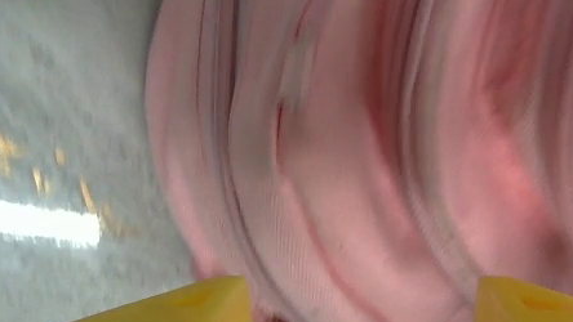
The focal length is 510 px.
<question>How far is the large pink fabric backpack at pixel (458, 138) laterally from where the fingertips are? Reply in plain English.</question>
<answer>About 22 mm right, I think.</answer>
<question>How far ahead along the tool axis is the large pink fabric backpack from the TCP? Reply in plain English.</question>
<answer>Roughly 32 mm ahead of the tips.</answer>
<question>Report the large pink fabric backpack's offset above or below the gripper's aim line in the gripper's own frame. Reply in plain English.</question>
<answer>Offset is 17 mm up.</answer>
